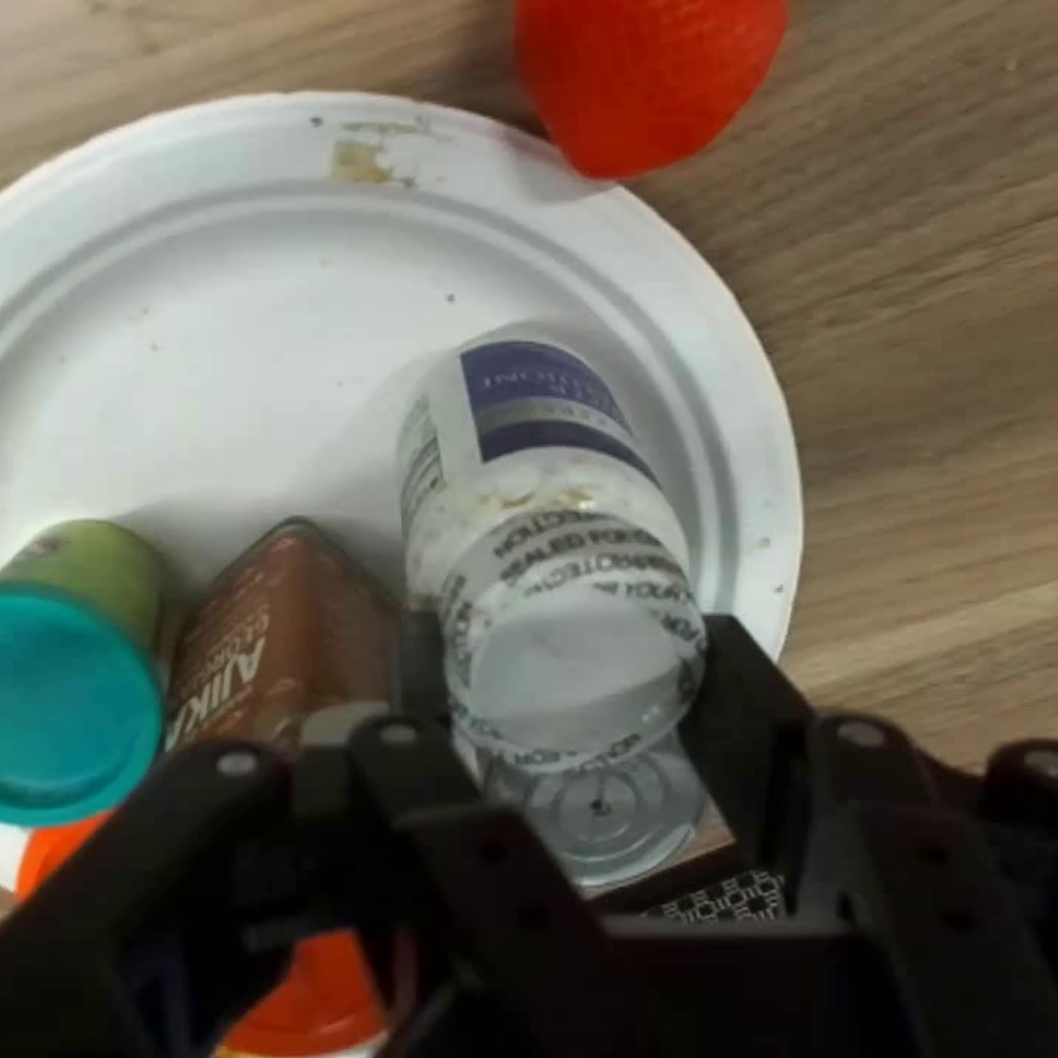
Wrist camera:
the white bottle width	44 millimeters
depth to the white bottle	162 millimeters
depth at the plate	232 millimeters
